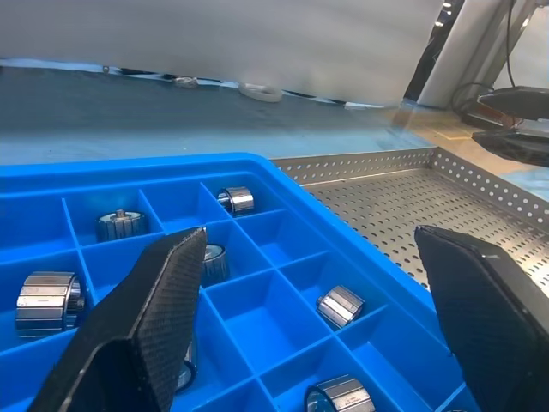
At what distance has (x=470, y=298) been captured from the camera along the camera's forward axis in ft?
0.251

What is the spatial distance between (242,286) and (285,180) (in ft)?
0.364

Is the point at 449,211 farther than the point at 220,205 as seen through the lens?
Yes

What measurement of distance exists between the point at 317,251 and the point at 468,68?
107.6cm

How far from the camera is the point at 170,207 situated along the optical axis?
0.868 feet

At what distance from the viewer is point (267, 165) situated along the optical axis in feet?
0.986

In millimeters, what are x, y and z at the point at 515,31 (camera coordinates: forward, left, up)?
(1014, -734, 533)

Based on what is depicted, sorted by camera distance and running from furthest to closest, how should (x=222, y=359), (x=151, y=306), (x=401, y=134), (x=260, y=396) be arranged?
(x=401, y=134)
(x=222, y=359)
(x=260, y=396)
(x=151, y=306)

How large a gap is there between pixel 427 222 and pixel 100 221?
0.353 m

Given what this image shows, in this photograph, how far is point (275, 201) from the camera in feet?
0.928

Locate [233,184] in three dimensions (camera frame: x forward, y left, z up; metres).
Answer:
(0.296, 0.035, 0.019)

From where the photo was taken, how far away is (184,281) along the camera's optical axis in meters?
0.085

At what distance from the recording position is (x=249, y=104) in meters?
0.613

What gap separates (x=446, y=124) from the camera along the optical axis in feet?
2.952

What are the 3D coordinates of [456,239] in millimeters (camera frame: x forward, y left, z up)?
(84, -46, -8)

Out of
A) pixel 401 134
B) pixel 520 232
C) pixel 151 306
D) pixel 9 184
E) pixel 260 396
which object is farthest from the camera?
pixel 401 134

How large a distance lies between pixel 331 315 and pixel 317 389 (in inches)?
2.02

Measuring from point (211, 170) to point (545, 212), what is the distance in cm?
47.3

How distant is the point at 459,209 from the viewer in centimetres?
46.6

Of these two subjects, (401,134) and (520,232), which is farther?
(401,134)

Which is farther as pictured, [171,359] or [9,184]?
[9,184]

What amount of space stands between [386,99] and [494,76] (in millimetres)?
488

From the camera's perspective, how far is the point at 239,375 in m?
0.160
